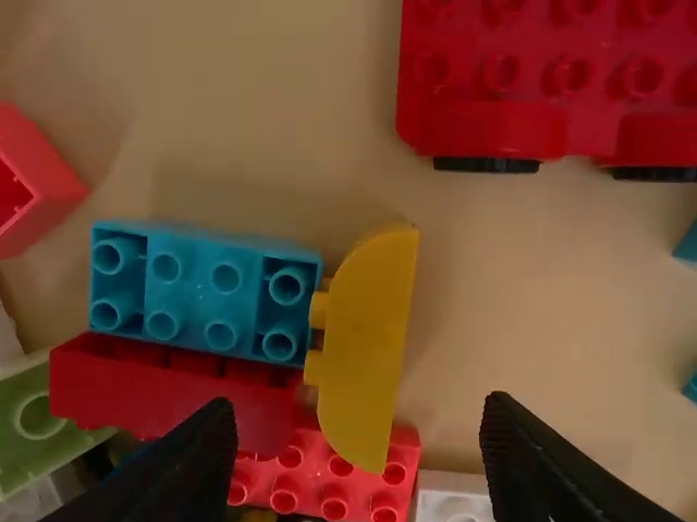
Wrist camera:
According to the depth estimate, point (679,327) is 134 millimeters from the camera.
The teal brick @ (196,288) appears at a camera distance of 116 millimeters.
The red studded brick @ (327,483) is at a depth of 137 millimeters.
